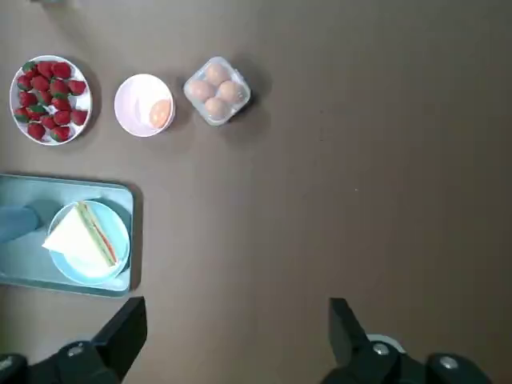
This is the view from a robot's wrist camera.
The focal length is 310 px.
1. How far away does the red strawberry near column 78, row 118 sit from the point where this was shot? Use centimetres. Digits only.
63.3
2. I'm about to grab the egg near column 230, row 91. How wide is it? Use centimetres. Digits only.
4.8
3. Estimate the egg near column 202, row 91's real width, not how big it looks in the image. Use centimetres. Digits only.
4.8
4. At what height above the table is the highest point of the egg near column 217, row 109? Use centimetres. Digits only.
5.6
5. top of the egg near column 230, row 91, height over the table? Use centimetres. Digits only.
5.2
